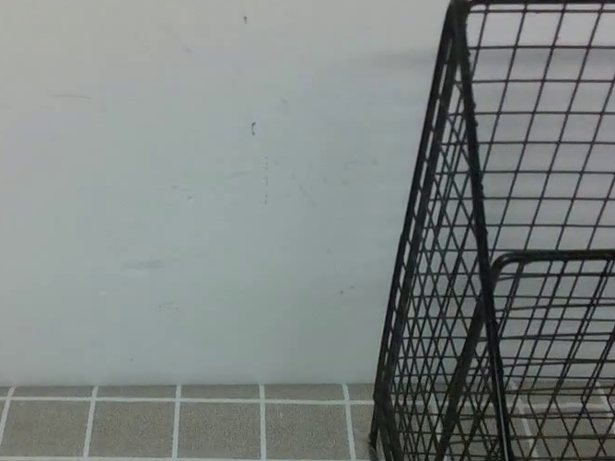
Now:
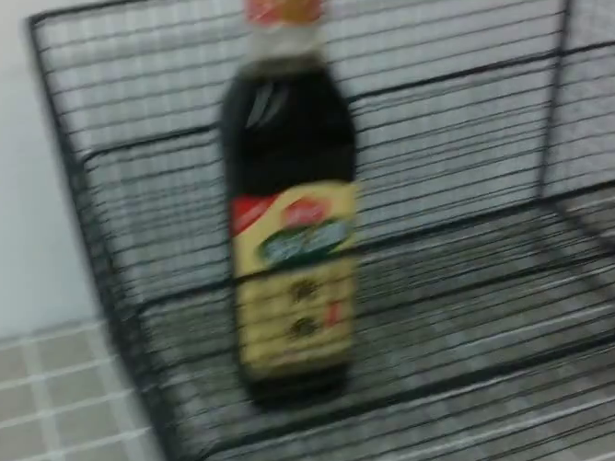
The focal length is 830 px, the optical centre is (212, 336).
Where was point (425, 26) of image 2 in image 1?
out of view
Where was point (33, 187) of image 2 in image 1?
[332, 222]
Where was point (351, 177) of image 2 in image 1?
out of view
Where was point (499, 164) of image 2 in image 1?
out of view
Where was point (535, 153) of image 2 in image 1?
out of view
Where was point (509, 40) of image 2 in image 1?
out of view
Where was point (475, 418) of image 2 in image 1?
out of view
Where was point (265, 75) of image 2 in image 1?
out of view
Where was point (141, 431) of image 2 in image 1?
out of view
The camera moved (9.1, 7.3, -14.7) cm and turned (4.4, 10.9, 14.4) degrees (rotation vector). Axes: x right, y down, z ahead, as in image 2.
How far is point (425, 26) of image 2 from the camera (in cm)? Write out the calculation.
In image 1: out of view, so can't triangulate
Depth by eye: about 58.2 cm
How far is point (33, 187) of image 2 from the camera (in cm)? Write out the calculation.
In image 1: (332, 222)
Lens distortion: small
Without the rotation = (332, 222) rotated by (-4.4, -10.9, -14.4) degrees = (151, 280)
Parallax in x = 151 - 33 = 118 px
Pixels from centre = 151 - 212 = -61 px
Depth = (focal length * move right - pixels from centre * move ahead) / parallax = (830 * 9.1 - (-61) * (-14.7)) / 118 = (7553 - 896.7) / 118 = 6656.3 / 118 = 56.4 cm
